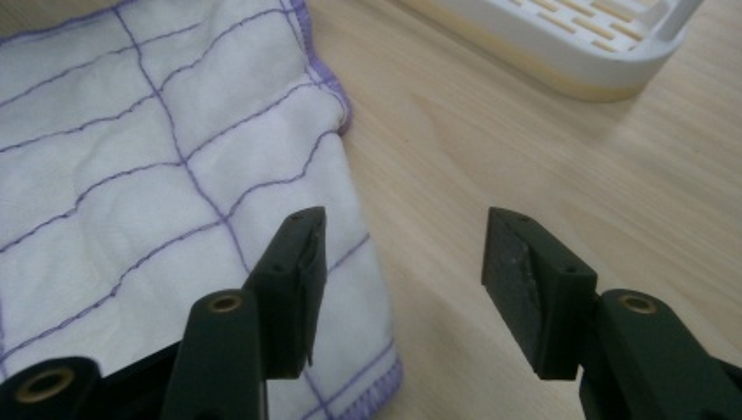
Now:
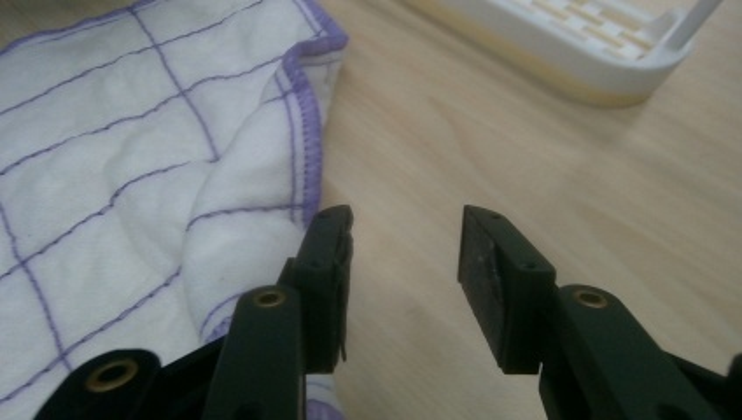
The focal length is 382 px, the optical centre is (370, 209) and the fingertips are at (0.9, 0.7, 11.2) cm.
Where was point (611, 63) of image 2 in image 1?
[601, 56]
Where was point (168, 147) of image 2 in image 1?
[135, 149]
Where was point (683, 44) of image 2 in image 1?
[675, 34]
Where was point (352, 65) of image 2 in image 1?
[335, 62]
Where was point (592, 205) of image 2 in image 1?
[576, 203]
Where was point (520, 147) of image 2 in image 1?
[504, 144]
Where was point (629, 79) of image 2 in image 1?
[619, 72]
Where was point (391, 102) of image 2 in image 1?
[373, 99]
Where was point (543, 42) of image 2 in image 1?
[529, 36]
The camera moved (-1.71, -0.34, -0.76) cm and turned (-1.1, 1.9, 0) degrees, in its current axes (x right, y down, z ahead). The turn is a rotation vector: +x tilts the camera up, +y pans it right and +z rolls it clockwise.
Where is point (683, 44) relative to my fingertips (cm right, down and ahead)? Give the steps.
In image 1: (675, 34)
Lens distortion: small
With the camera's turn undone = (675, 34) rotated by (1.1, -1.9, 0) degrees = (657, 30)
Disparity in x = 657 - 683 = -26 px
Pixels from centre = 657 - 370 = 287 px
Depth = (focal length * move right - pixels from centre * move ahead) / disparity = (382 * (-1.71) - 287 * (-0.76)) / (-26) = (-653.22 - (-218.12)) / (-26) = -435.1 / (-26) = 16.7 cm
Right of the camera = (x - centre x) * depth / focal length = (683 - 370) * 16.7 / 382 = 13.7 cm
Down from the camera = (y - centre y) * depth / focal length = (44 - 209) * 16.7 / 382 = -7.2 cm
From the fingertips = (right, down, depth) - fingertips = (13.7, -7.2, 16.7) - (0.9, 0.7, 11.2) = (12.8, -7.9, 5.5) cm
Would closing now pinch that exact spot? no
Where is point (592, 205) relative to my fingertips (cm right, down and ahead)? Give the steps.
In image 1: (576, 203)
Lens distortion: small
With the camera's turn undone = (576, 203) rotated by (1.1, -1.9, 0) degrees = (560, 196)
Disparity in x = 560 - 592 = -32 px
Pixels from centre = 560 - 370 = 190 px
Depth = (focal length * move right - pixels from centre * move ahead) / disparity = (382 * (-1.71) - 190 * (-0.76)) / (-32) = (-653.22 - (-144.4)) / (-32) = -508.82 / (-32) = 15.9 cm
Right of the camera = (x - centre x) * depth / focal length = (592 - 370) * 15.9 / 382 = 9.2 cm
Down from the camera = (y - centre y) * depth / focal length = (205 - 209) * 15.9 / 382 = -0.2 cm
From the fingertips = (right, down, depth) - fingertips = (9.2, -0.2, 15.9) - (0.9, 0.7, 11.2) = (8.3, -0.9, 4.7) cm
Would closing now pinch that exact spot? no
